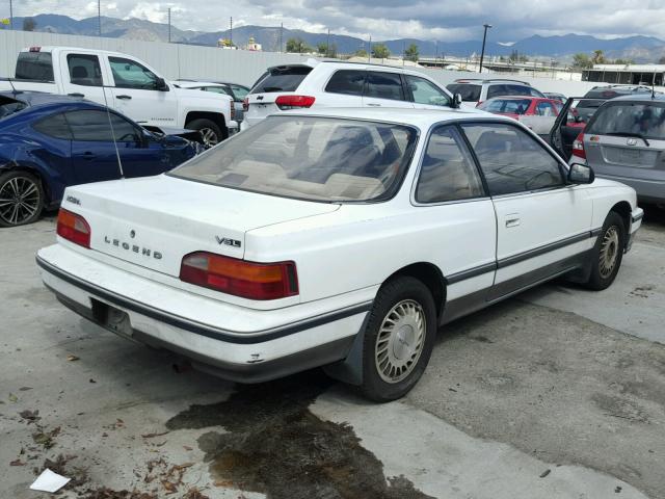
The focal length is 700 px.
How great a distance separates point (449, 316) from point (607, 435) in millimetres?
1099

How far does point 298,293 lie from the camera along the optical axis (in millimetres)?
3135

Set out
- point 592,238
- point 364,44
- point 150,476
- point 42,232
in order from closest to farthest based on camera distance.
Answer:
point 150,476 < point 592,238 < point 42,232 < point 364,44

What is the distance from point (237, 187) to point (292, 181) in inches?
12.4

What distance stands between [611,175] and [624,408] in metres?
5.50

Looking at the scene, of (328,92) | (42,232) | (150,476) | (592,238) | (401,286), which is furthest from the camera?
(328,92)

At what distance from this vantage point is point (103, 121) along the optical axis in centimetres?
818

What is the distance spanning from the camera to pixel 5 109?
809 centimetres

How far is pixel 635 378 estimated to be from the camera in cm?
429

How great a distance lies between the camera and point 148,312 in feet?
10.8

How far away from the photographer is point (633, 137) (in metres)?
8.54

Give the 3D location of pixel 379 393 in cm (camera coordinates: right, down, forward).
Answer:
(25, 77, 373)

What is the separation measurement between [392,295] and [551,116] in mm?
13262

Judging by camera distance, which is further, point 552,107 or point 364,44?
point 364,44

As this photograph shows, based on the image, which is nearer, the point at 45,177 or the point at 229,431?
the point at 229,431

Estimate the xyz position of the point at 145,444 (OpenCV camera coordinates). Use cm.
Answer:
(-88, 92, 329)

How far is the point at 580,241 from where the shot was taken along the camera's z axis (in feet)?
17.9

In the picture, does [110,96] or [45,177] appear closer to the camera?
[45,177]

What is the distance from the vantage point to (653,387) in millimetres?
4176

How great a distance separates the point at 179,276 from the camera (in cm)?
327

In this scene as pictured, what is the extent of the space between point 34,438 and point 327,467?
1398mm

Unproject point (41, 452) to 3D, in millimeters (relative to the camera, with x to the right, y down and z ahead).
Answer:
(-1331, 927, 3174)

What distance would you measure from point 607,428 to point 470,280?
1.13 meters
